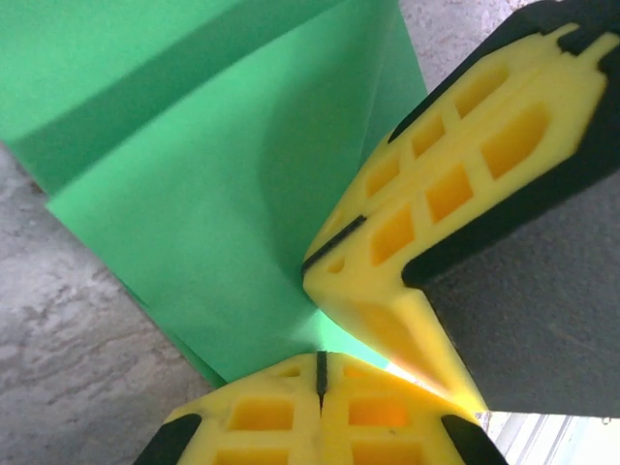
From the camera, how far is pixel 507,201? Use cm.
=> ~4.5 cm
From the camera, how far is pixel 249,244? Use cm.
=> ~8.0 cm
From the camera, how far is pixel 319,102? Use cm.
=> ~8.6 cm
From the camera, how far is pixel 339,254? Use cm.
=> ~7.5 cm
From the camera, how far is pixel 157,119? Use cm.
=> ~6.8 cm
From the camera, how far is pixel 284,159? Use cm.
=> ~8.3 cm
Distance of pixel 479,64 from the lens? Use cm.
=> ~7.2 cm
